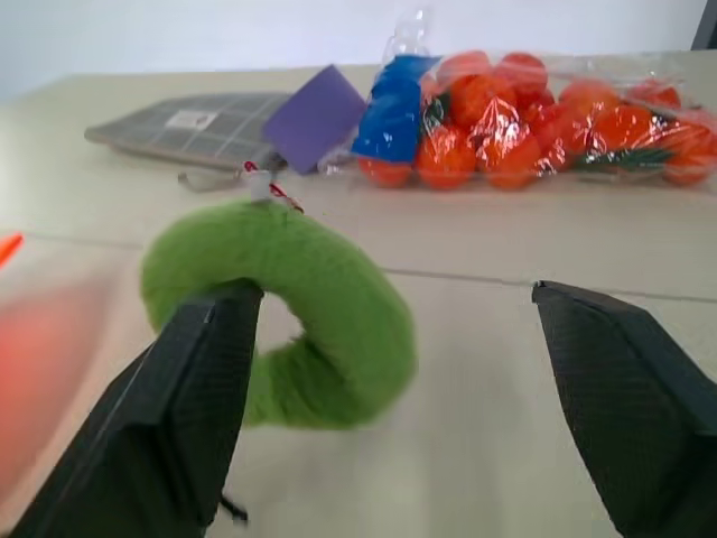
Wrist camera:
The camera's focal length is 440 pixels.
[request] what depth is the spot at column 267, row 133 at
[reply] 13.2 in
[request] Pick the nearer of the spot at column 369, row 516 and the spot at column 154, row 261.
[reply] the spot at column 154, row 261
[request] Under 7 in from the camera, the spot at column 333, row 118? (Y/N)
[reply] N
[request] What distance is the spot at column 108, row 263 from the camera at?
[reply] 11.1 in
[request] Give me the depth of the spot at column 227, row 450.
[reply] 3.0 in
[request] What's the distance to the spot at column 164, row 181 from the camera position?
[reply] 14.4 in
